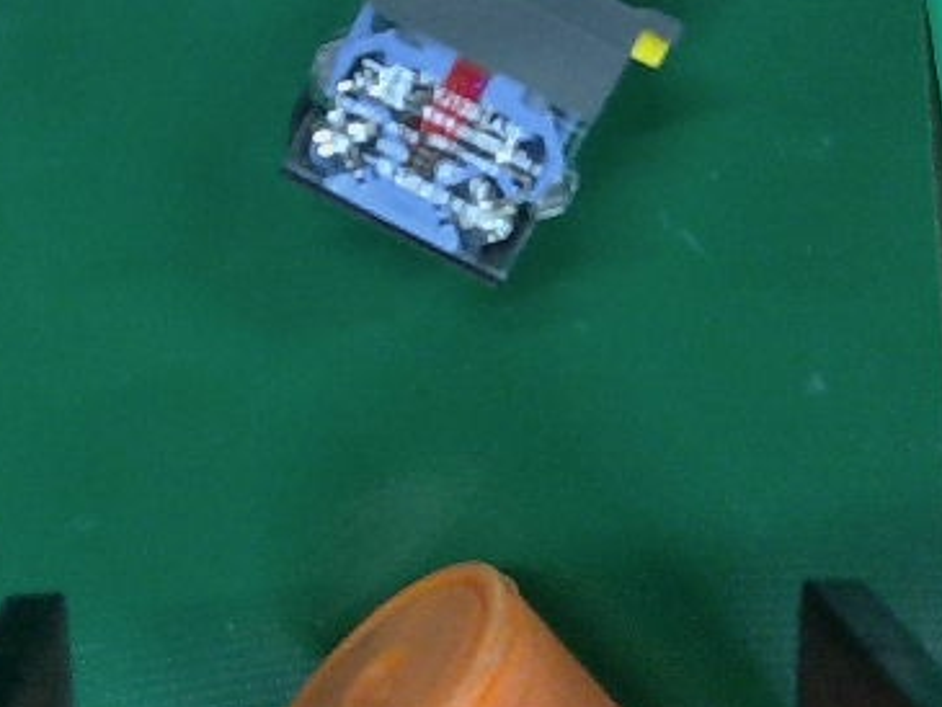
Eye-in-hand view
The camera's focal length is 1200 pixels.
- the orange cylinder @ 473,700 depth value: 15 centimeters
